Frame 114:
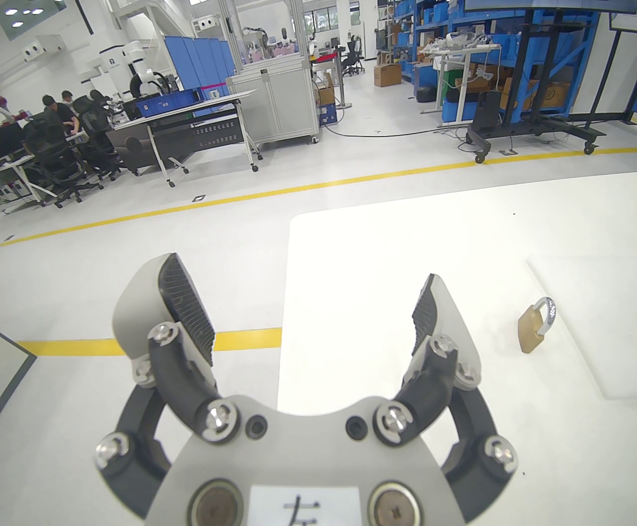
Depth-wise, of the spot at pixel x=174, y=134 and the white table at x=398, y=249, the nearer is the white table at x=398, y=249.
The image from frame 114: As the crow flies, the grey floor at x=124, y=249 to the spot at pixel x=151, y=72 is 1.95 metres.
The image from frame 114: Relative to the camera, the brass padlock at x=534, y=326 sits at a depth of 0.24 metres.
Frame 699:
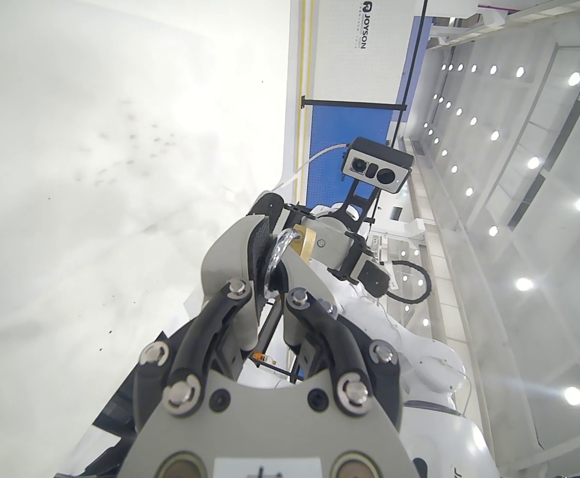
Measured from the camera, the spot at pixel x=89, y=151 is 0.18 metres away.
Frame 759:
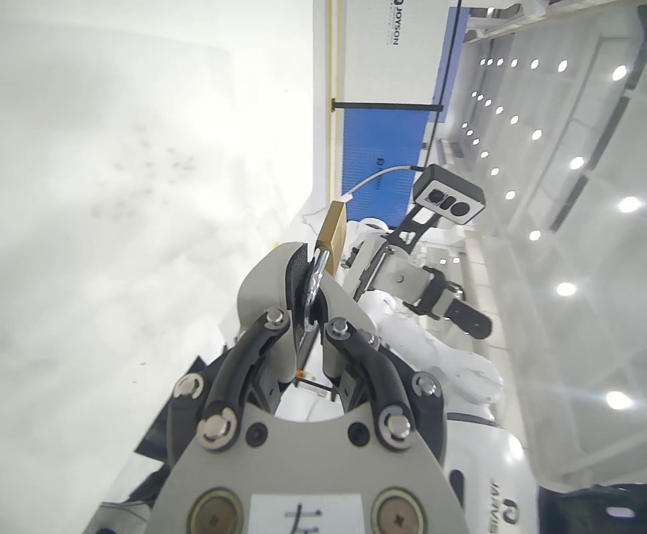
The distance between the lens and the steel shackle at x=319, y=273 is 0.12 metres.
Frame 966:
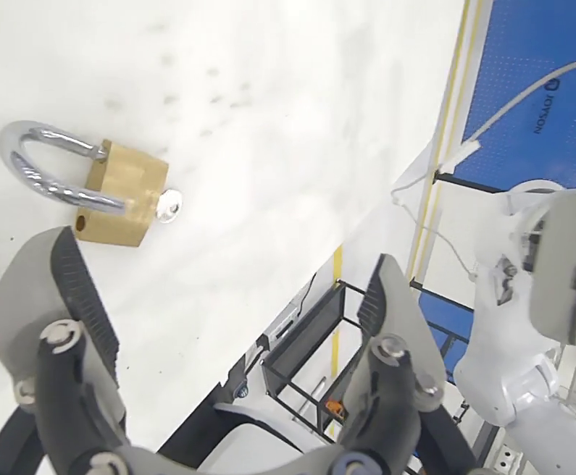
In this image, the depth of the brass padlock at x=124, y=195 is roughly 0.15 metres.
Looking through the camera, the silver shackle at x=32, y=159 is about 0.12 metres away.
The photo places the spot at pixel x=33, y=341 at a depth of 0.08 metres.
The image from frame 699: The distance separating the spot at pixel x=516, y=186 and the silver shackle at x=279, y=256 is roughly 5.11 metres.
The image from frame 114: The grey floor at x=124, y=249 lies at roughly 1.91 metres from the camera.
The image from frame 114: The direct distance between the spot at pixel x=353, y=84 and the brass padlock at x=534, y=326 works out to 6.37 metres.
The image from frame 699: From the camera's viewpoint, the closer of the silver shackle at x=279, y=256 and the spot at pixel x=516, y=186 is the silver shackle at x=279, y=256.
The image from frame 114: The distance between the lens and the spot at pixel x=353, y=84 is 5.13 metres.
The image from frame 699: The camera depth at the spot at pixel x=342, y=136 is 2.65 metres.
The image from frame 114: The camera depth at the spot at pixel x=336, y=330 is 0.32 metres.
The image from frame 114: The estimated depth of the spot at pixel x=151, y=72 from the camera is 2.35 metres.
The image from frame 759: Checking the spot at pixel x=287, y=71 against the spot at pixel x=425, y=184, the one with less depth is the spot at pixel x=425, y=184.
